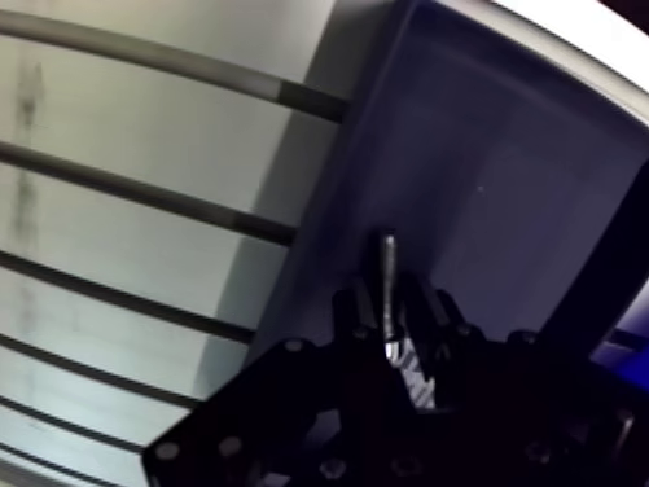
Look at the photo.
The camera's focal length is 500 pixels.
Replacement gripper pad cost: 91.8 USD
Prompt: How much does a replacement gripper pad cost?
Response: 91.8 USD

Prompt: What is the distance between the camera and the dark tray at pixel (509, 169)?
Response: 16.4 centimetres

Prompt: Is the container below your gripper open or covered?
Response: Open

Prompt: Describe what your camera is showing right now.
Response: A black gripper holds a slim, shiny metal item over a dark blue bin, next to a pale surface crossed by dark bars.

